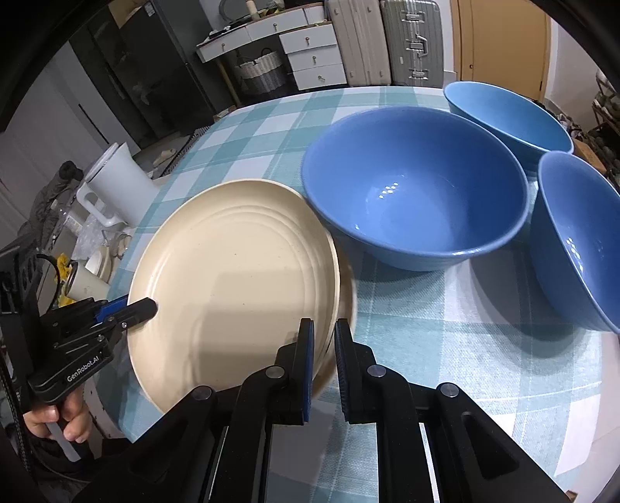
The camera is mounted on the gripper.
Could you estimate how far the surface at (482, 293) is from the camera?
approximately 7.2 in
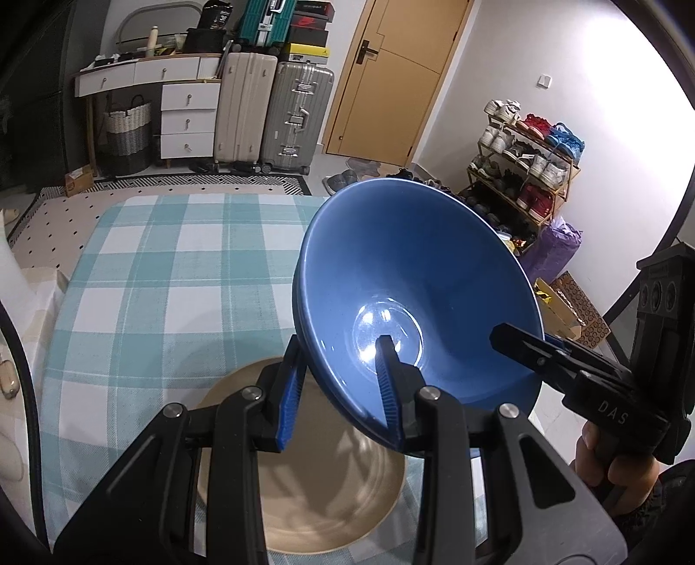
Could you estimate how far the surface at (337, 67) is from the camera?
approximately 73.3 in
